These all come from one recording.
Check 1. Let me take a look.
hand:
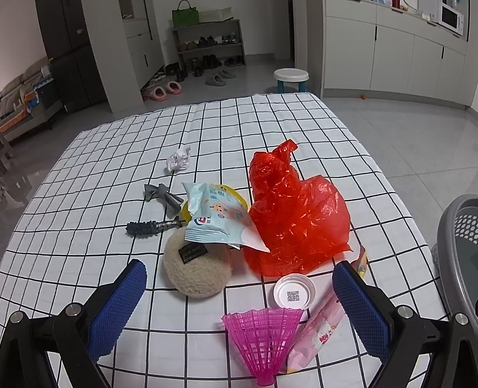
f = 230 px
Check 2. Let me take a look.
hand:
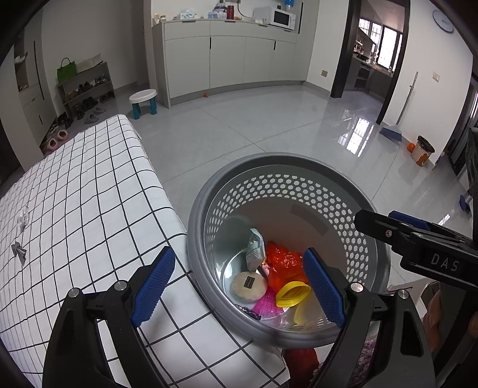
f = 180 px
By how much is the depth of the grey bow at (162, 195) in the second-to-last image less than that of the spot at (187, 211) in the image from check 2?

0.461 meters.

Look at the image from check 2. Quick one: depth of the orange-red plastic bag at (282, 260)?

0.338 meters.

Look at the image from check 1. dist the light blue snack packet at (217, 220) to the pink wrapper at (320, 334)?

0.127 meters.

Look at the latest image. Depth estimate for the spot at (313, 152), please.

1.097 meters.

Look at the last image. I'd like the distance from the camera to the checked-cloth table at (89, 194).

0.232 meters.

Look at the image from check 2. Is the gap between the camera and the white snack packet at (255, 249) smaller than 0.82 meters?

Yes.

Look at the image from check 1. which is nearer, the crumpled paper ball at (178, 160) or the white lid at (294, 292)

The white lid.

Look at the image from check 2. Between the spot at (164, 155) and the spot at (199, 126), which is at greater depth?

The spot at (199, 126).

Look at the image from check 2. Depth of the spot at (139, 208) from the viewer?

0.221 meters.

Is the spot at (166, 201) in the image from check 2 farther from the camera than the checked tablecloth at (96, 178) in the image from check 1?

No.

